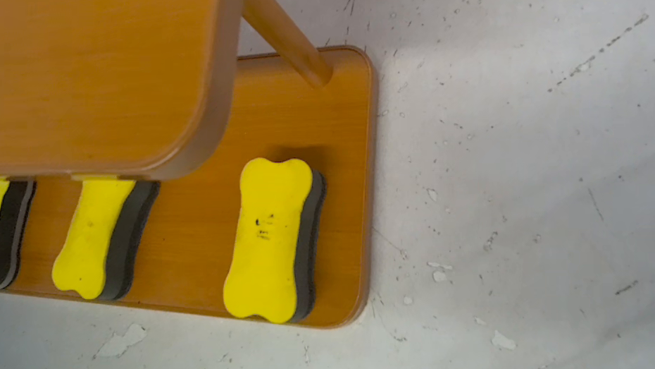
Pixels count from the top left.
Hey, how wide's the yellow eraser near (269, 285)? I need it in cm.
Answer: 3.8 cm
